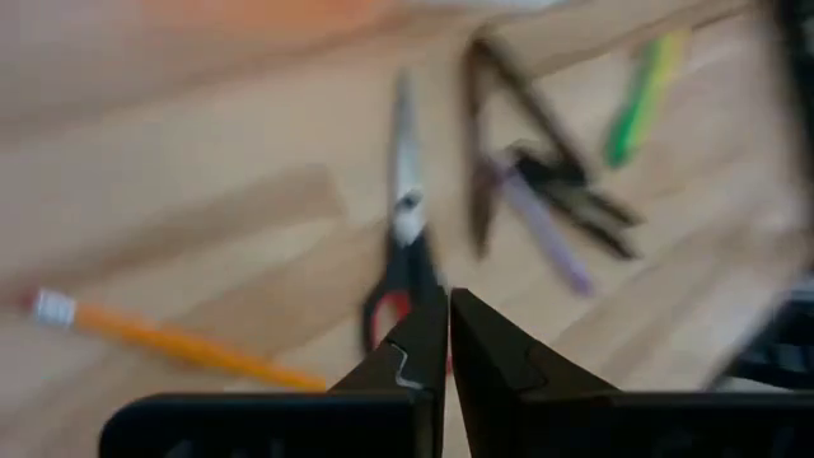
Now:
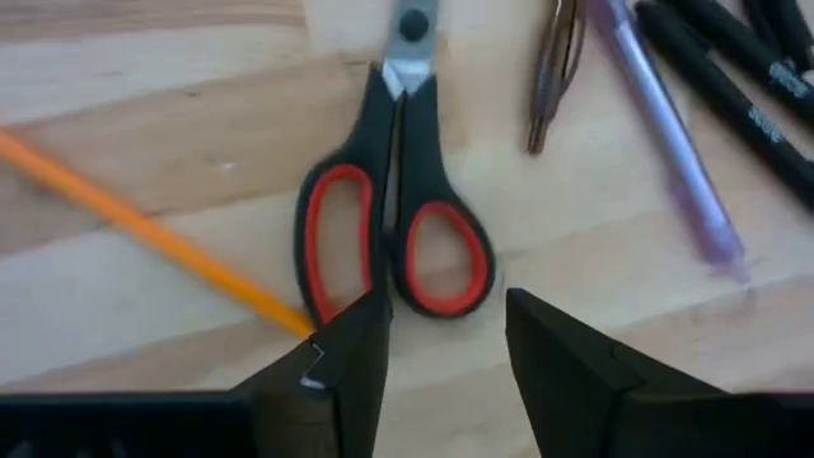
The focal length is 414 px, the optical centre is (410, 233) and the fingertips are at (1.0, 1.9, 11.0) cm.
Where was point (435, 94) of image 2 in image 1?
[425, 238]
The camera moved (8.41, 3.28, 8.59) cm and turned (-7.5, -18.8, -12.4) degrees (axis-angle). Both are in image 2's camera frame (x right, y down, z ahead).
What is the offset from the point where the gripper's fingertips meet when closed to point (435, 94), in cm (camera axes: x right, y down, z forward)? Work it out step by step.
In image 1: (425, 238)
Lens distortion: small
Corrected for the turn = (425, 238) rotated by (7.5, 18.8, 12.4) degrees = (572, 201)
Shift in x = 572 - 435 = 137 px
Pixels from centre = 572 - 410 = 162 px
Depth = (focal length × move right - pixels from centre × move ahead) / shift = (414 × 8.41 - 162 × 8.59) / 137 = (3481.74 - 1391.58) / 137 = 2090.16 / 137 = 15.3 cm
Right of the camera = (x - centre x) × depth / focal length = (435 - 410) × 15.3 / 414 = 0.9 cm
Down from the camera = (y - centre y) × depth / focal length = (94 - 233) × 15.3 / 414 = -5.1 cm
Offset = (right, down, depth) - fingertips = (0.9, -5.1, 15.3) - (1.0, 1.9, 11.0) = (-0.1, -7.0, 4.3) cm
Between the fingers? no
